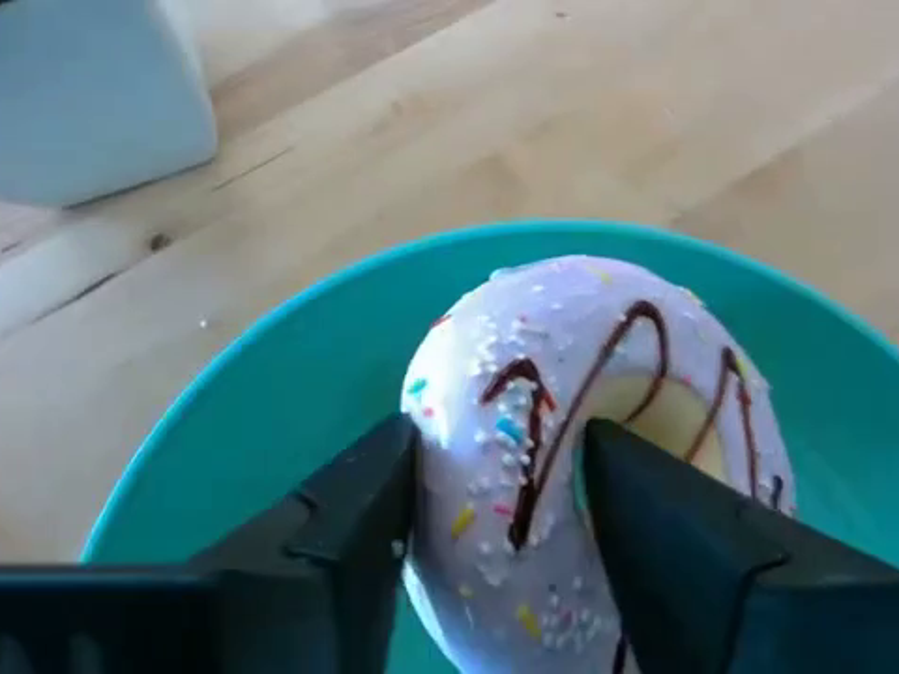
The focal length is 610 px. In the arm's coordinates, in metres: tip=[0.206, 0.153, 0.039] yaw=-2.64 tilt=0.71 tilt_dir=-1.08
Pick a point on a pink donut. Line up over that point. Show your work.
Pink donut: at (574, 334)
Going straight down, the gripper lands at: (511, 449)
Error right in the image ≈ 0.009 m
Error up in the image ≈ 0.016 m
Image right, in the arm's axes = (cos(yaw), sin(yaw)) = (cos(-2.64), sin(-2.64)) = (-0.877, -0.481)
Image up, in the arm's axes = (-sin(yaw), cos(yaw)) = (0.481, -0.877)
Move = error right × image right + error up × image up = 0.009 × (-0.877, -0.481) + 0.016 × (0.481, -0.877) = (0.000, -0.018) m
New position = tip + move = (0.206, 0.153) + (0.000, -0.018) = (0.206, 0.135) m
Length of the move = √(0.000² + (-0.018)²) = 0.018 m
Lined up to begin with (within 0.02 m)? 0.018 < 0.02, so yes
